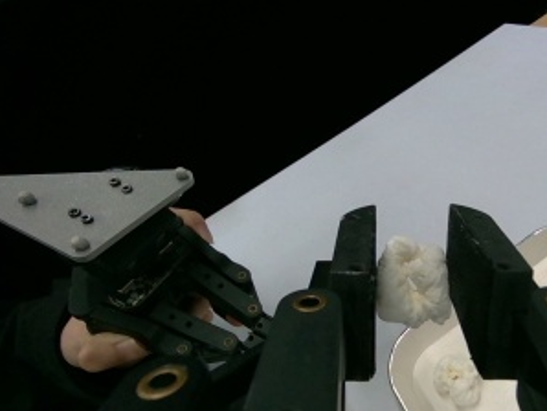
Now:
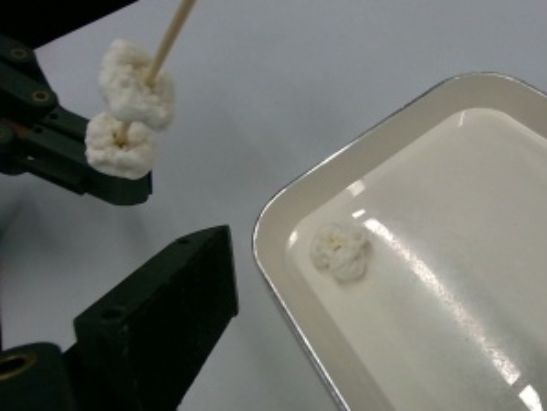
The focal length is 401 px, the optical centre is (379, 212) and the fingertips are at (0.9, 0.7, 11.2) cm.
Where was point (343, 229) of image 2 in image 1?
[459, 361]
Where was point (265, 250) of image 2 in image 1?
[398, 376]
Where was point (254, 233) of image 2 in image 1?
[389, 362]
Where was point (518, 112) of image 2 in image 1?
out of view
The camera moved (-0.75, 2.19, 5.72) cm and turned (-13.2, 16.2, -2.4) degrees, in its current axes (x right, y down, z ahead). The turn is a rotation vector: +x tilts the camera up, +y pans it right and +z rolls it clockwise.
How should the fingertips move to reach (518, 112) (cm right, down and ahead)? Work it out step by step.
Same point in image 1: out of view, so can't triangulate
Estimated depth ≈ 19.7 cm
Right of the camera = (x - centre x) * depth / focal length = (518 - 379) * 19.7 / 401 = 6.8 cm
Down from the camera = (y - centre y) * depth / focal length = (112 - 212) * 19.7 / 401 = -4.9 cm
Offset = (right, down, depth) - fingertips = (6.8, -4.9, 19.7) - (0.9, 0.7, 11.2) = (5.9, -5.6, 8.5) cm
Would closing now pinch that exact spot? no
